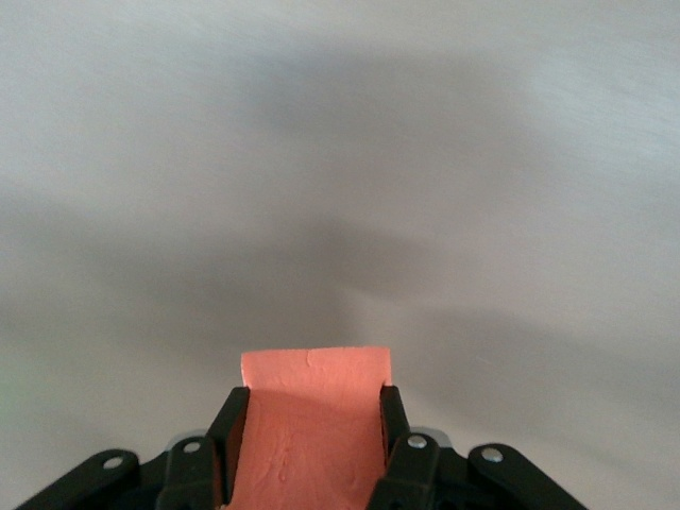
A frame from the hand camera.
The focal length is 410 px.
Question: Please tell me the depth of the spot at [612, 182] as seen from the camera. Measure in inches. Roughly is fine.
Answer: 8 in.

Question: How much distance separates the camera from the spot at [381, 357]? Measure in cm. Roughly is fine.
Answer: 16 cm.

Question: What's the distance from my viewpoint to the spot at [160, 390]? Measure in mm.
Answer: 349 mm.

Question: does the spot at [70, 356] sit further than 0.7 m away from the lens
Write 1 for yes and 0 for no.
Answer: 0

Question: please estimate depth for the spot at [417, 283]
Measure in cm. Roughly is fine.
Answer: 25 cm.

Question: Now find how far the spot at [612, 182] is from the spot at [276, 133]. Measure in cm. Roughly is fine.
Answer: 18 cm.

